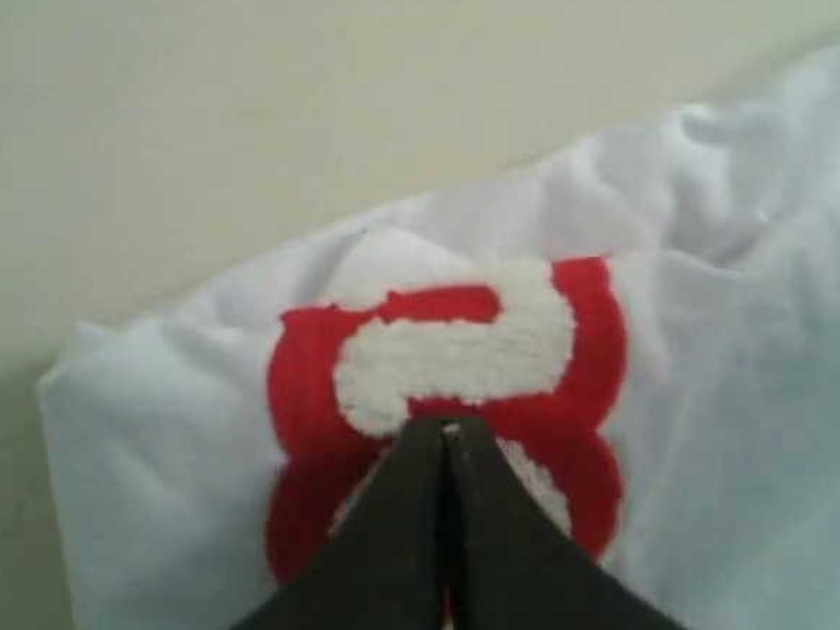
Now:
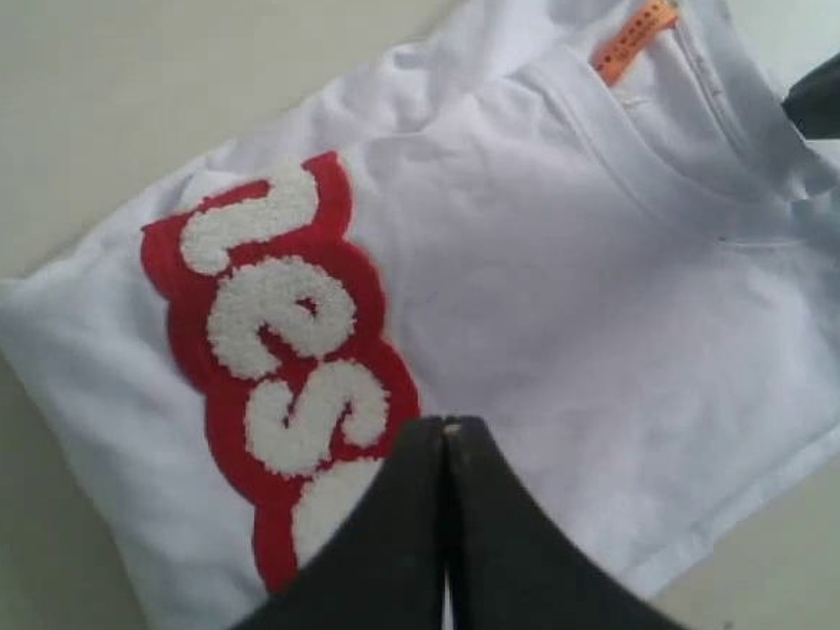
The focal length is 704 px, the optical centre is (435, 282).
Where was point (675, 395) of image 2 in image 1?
out of view
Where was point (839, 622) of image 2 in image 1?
out of view
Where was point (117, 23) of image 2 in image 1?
[307, 7]
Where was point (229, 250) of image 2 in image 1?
[410, 389]
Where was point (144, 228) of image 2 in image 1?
[285, 316]
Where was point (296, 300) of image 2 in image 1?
hidden
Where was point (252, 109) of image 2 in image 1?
[459, 156]
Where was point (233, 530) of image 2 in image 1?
out of view
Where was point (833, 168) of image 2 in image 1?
out of view
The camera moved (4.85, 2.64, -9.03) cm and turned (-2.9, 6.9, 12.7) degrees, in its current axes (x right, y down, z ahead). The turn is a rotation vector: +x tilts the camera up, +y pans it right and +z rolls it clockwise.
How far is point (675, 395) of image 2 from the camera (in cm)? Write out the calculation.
In image 1: out of view, so can't triangulate
Depth ≈ 27.2 cm
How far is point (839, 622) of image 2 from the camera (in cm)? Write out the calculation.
In image 1: out of view, so can't triangulate
Depth ≈ 28.7 cm
